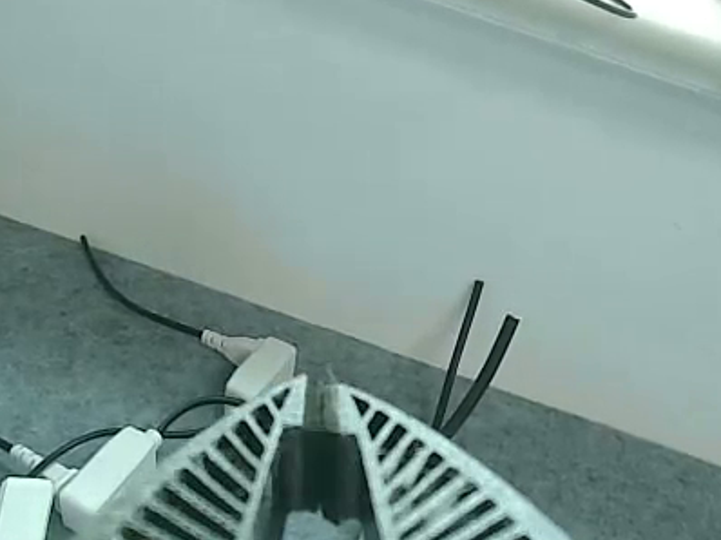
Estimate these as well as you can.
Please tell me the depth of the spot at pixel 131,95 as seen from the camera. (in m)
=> Looks like 0.482 m.
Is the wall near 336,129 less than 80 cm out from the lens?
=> yep
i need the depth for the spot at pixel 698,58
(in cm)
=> Roughly 36.1 cm from the viewpoint.
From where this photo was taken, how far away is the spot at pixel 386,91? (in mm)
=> Roughly 436 mm.
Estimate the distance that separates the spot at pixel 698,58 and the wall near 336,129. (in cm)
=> Just about 19.3 cm.
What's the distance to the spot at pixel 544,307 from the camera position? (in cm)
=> About 49.2 cm.
